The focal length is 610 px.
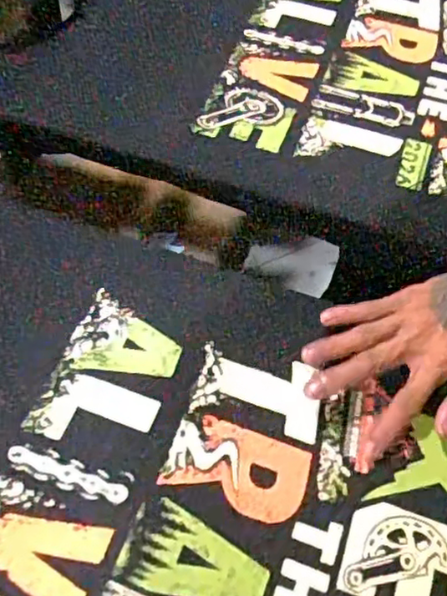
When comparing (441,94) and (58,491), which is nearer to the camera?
(58,491)

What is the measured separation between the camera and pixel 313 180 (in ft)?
1.935

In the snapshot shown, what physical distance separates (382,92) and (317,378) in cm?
33.4

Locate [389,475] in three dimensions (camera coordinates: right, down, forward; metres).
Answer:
(0.125, 0.131, 0.467)

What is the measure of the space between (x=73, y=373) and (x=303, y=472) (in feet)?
0.646

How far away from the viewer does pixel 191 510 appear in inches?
18.53

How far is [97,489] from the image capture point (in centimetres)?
48.0

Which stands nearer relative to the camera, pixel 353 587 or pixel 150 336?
pixel 353 587

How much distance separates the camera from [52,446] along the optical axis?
0.494 meters

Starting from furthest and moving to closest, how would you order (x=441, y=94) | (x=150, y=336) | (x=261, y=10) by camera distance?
(x=261, y=10) → (x=441, y=94) → (x=150, y=336)

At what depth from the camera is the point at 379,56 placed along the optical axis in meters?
0.637

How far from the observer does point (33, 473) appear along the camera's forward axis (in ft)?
1.595

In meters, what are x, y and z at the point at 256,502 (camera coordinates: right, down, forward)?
(0.026, 0.147, 0.469)

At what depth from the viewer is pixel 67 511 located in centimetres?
47.4

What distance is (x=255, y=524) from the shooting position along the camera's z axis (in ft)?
1.521

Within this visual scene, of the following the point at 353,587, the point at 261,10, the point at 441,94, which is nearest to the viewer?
the point at 353,587

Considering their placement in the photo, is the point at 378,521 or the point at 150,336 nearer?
the point at 378,521

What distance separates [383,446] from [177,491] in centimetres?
15.7

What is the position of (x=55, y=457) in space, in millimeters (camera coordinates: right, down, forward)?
(-123, 115, 490)

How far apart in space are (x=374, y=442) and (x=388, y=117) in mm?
329

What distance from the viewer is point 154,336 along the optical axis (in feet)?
1.708

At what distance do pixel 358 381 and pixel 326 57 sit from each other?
1.218 ft

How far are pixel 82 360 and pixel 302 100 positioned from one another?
338 mm
